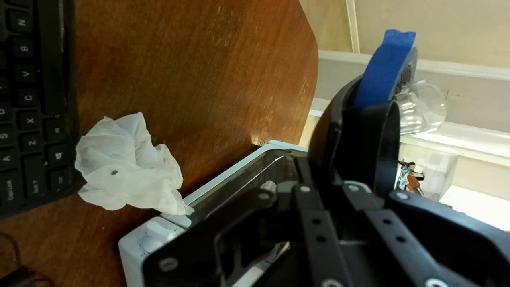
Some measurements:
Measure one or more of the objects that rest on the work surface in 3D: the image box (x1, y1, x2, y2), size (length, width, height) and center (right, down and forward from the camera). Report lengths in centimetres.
1. crumpled white tissue: [75, 112, 194, 215], [14.2, 10.2, 5.1], [-13.3, 2.3, 33.9] cm

